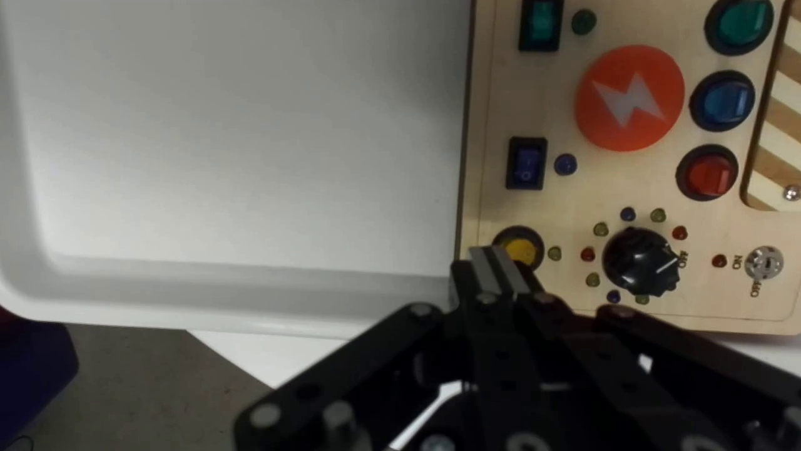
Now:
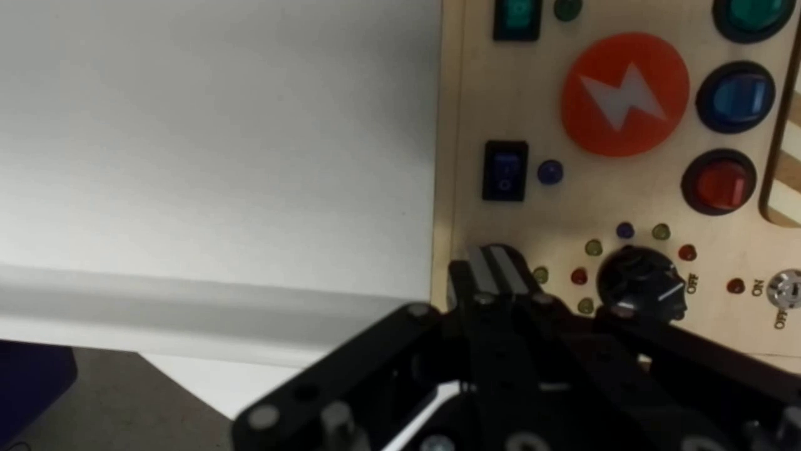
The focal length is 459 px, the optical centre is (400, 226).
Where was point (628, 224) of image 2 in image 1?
[630, 209]
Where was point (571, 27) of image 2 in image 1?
[585, 40]
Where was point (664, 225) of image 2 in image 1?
[661, 210]
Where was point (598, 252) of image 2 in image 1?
[604, 233]
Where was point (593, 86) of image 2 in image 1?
[604, 91]
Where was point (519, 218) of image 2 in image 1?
[538, 204]
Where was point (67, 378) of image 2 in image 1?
[70, 369]
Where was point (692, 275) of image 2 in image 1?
[683, 252]
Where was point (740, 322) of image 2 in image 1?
[724, 292]
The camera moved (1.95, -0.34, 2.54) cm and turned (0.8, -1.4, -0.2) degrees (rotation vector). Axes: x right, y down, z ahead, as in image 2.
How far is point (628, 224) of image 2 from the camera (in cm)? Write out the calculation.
Match in image 1: (630, 209)
Lens distortion: small
Without the rotation = (630, 209) rotated by (-0.8, 1.4, 0.2) degrees = (644, 216)
Parallax in x = 644 − 628 = 16 px
Pixels from centre = 644 − 400 = 244 px
Depth = (focal length × move right − pixels from centre × move ahead) / parallax = (459 × 1.95 − 244 × 2.54) / 16 = (895.05 − 619.76) / 16 = 275.29 / 16 = 17.2 cm
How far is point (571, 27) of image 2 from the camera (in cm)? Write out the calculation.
Match in image 1: (585, 40)
Lens distortion: small
Without the rotation = (585, 40) rotated by (-0.8, 1.4, 0.2) degrees = (598, 46)
Parallax in x = 598 − 571 = 27 px
Pixels from centre = 598 − 400 = 198 px
Depth = (focal length × move right − pixels from centre × move ahead) / parallax = (459 × 1.95 − 198 × 2.54) / 27 = (895.05 − 502.92) / 27 = 392.13 / 27 = 14.5 cm
